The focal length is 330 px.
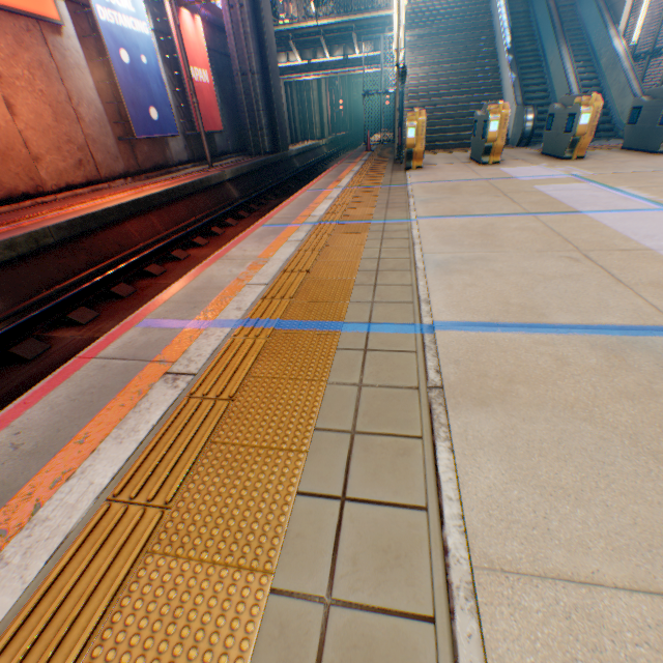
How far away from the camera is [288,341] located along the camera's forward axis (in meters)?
2.35

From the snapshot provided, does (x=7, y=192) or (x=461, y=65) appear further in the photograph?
(x=461, y=65)

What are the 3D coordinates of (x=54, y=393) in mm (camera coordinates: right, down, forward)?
(-1742, 387, 2084)

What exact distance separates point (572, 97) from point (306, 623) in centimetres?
1195

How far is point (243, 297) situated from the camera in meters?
3.03

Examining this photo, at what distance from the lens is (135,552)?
47.6 inches

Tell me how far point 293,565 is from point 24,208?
11.4 meters

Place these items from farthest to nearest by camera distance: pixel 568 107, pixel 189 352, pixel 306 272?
1. pixel 568 107
2. pixel 306 272
3. pixel 189 352

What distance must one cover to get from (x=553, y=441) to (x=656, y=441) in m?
0.42

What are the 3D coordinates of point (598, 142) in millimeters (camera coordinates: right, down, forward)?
(9266, -6568, 11516)

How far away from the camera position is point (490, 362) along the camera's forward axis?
6.43ft

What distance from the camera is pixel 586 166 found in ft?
24.7

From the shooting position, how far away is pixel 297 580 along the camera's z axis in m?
1.12

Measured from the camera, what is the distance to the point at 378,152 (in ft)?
48.3

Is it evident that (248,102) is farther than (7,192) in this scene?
Yes

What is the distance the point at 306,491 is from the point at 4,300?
7.11 metres

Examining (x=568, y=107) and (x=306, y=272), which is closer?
(x=306, y=272)

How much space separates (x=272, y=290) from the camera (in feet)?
10.2

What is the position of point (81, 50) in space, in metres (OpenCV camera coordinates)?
(-7.57, -8.51, 10.03)

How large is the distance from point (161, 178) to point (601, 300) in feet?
46.7

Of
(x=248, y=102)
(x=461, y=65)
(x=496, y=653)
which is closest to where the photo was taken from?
(x=496, y=653)

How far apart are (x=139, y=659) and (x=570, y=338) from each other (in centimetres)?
253

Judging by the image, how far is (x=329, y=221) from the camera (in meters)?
5.14
